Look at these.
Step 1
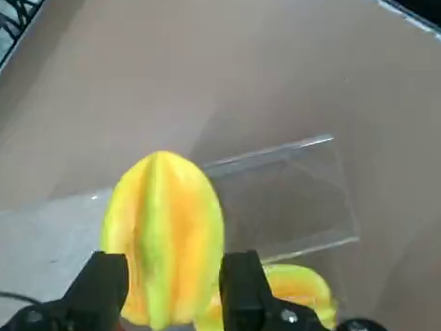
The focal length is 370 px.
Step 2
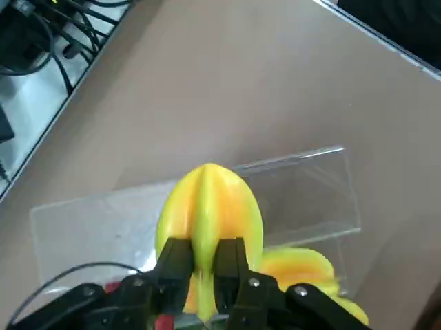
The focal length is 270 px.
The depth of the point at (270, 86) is 0.390 m.
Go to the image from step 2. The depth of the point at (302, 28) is 0.393 m.
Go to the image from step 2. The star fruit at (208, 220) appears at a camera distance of 0.146 m.
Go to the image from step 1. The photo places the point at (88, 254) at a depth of 0.251 m.
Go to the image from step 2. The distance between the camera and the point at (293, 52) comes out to 0.391 m.
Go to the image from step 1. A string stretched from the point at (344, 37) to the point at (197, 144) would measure 0.214 m.
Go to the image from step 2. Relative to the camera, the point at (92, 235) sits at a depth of 0.233 m.
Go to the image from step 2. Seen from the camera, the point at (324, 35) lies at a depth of 0.392 m.
